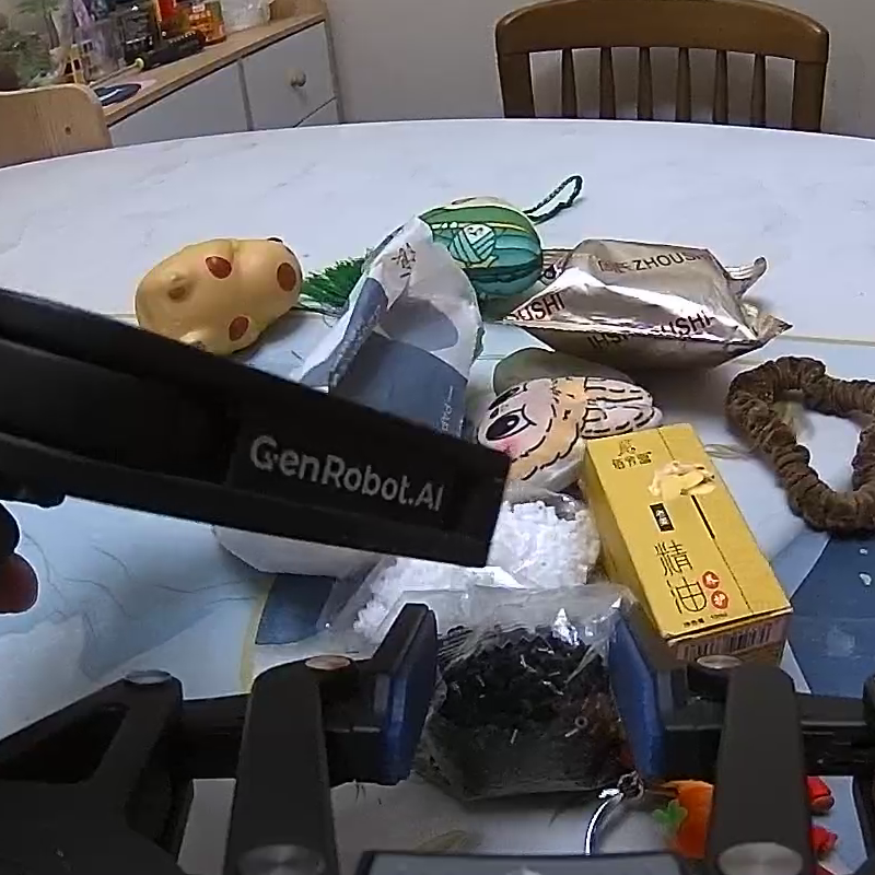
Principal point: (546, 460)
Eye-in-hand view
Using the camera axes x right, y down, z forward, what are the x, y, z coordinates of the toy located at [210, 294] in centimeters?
[-13.0, -5.8, 31.9]

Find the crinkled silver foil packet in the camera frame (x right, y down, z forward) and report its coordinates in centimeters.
[3.1, -4.6, 27.9]

